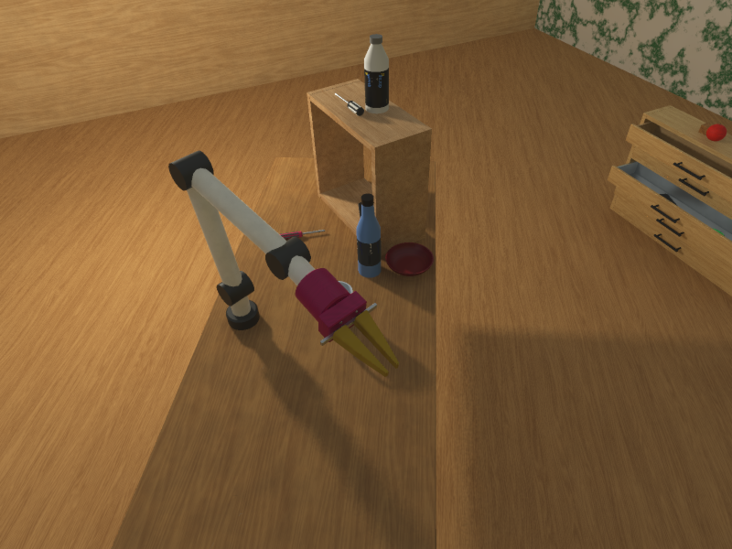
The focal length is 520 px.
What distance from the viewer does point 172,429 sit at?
105.0 cm

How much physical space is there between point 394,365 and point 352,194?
84.8cm

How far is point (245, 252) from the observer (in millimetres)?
1442

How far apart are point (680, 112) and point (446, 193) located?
112.0 cm

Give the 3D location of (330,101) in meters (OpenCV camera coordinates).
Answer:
(-0.092, -0.453, 1.366)

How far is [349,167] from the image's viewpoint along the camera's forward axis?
1.614m

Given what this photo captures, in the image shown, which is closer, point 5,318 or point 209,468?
point 209,468

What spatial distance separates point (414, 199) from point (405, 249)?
138 millimetres

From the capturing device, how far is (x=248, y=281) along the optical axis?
3.866 ft

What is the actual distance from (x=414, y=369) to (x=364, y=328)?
30.2 cm

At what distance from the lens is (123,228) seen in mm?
2671

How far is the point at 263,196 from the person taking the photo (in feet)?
5.380

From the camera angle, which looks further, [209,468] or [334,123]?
[334,123]

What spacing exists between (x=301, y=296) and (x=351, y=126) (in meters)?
0.534

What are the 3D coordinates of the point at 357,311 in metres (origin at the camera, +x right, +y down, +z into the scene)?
(-0.015, 0.063, 0.890)

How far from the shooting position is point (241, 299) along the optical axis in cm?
118.9

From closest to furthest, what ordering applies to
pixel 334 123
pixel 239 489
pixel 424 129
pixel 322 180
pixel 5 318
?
pixel 239 489 → pixel 424 129 → pixel 334 123 → pixel 322 180 → pixel 5 318

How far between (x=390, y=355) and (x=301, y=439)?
0.303 metres

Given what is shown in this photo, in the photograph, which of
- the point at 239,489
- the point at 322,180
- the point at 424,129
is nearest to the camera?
the point at 239,489

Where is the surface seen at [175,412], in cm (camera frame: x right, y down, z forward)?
(-39.4, 28.4, 107.9)

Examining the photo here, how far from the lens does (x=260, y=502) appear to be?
3.075 feet

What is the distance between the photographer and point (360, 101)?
4.466ft

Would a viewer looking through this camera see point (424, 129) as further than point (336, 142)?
No
